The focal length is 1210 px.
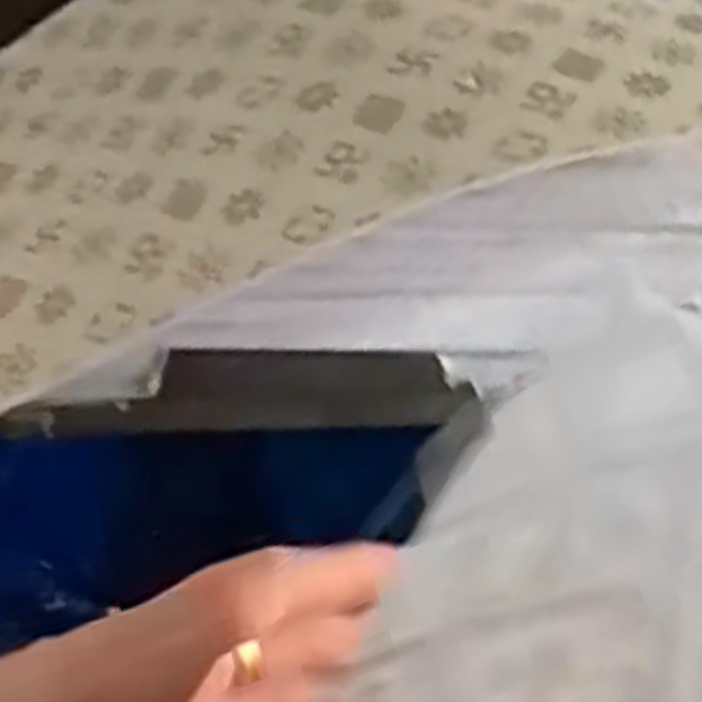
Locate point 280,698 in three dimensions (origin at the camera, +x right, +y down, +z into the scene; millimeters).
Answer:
(-20, 101, 357)

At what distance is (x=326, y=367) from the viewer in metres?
0.580

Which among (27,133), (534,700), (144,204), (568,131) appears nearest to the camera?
(534,700)

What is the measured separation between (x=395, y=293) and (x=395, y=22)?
0.124 metres

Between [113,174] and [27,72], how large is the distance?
0.395 feet

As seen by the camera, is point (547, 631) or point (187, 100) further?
point (187, 100)

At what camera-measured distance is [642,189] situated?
54.2cm

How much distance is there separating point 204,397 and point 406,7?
0.685 feet

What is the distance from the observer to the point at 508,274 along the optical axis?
22.16 inches

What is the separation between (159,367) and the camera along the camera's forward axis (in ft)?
1.851

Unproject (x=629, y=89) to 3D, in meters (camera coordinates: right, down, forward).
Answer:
(0.121, -0.113, 0.512)

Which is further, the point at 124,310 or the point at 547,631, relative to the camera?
the point at 124,310

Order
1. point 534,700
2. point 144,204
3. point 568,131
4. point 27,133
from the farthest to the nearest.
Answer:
point 27,133
point 144,204
point 568,131
point 534,700

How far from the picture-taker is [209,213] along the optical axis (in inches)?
20.43

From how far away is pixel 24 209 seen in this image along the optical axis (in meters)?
0.572

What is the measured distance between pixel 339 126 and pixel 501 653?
12.18 inches

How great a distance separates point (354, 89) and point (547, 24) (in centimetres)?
9.9

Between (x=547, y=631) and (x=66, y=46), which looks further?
(x=66, y=46)

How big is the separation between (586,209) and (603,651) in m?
0.341

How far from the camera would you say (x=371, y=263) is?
54.7cm

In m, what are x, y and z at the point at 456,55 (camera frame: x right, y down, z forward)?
(0.047, -0.133, 0.533)

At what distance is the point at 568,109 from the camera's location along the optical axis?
504 mm

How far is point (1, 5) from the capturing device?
2.190 ft
